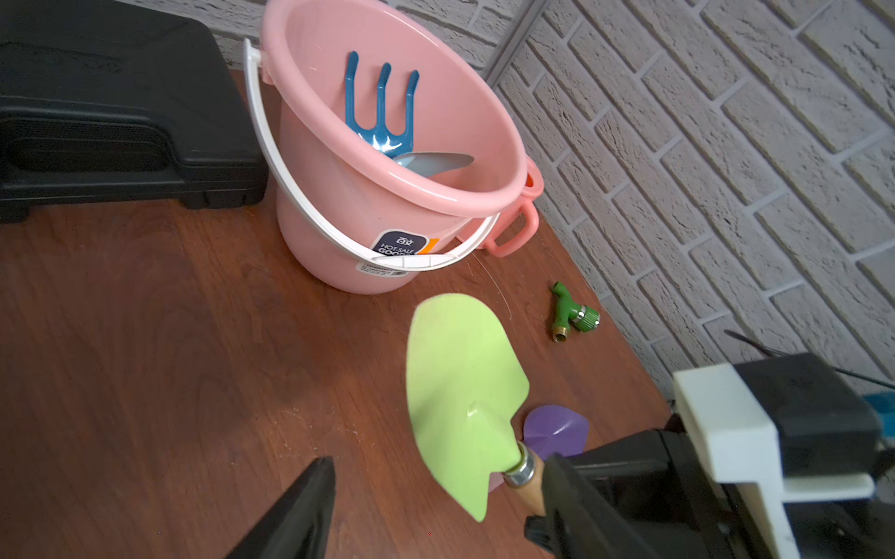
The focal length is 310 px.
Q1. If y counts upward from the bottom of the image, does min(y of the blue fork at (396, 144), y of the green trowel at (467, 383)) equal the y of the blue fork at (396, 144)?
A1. No

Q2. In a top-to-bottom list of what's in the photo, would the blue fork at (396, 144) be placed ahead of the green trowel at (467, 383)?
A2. Yes

